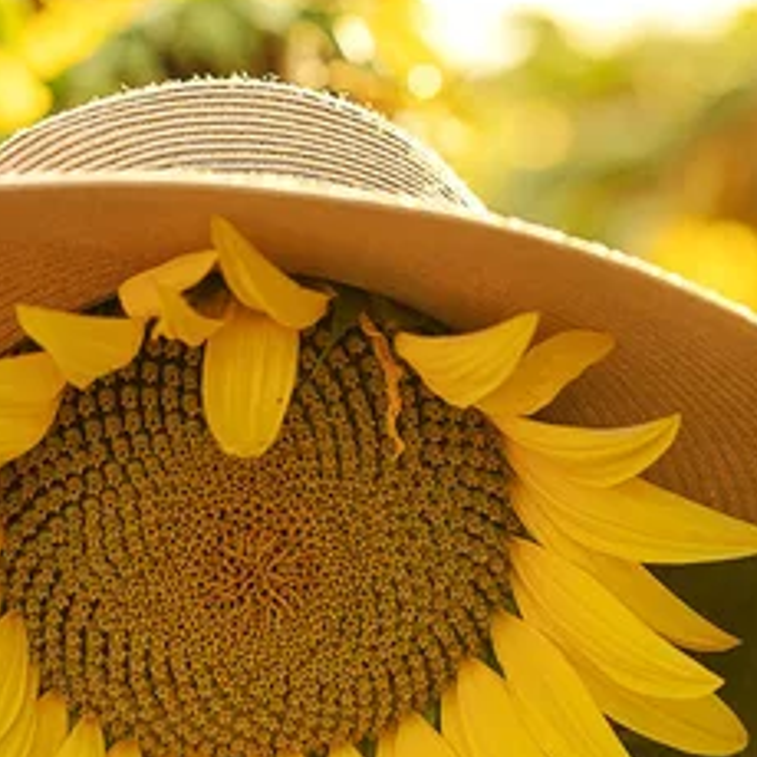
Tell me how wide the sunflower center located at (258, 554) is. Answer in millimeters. 134
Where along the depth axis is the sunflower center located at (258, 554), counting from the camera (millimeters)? 970
